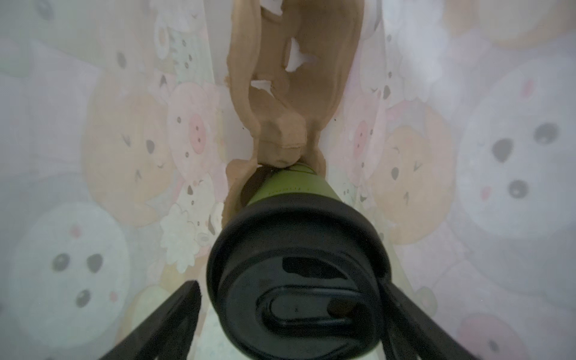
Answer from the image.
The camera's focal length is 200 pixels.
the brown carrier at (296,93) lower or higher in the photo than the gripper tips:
Higher.
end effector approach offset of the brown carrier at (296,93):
4 inches.
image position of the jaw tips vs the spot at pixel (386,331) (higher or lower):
Higher.
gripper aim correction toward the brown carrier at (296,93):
0 inches right and 3 inches up.
